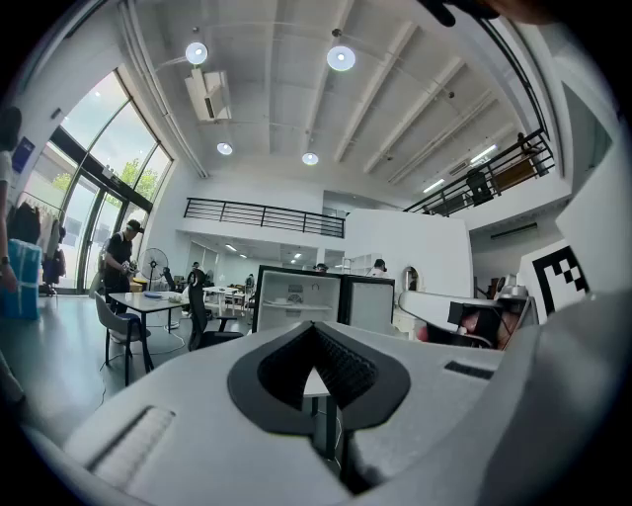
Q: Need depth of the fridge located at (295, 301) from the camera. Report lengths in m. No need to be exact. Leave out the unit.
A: 0.9
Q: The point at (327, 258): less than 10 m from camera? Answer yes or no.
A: Yes
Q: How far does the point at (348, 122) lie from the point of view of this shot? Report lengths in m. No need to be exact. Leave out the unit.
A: 4.0
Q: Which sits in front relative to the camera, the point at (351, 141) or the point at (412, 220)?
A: point at (412, 220)
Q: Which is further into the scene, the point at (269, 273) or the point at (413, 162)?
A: point at (413, 162)
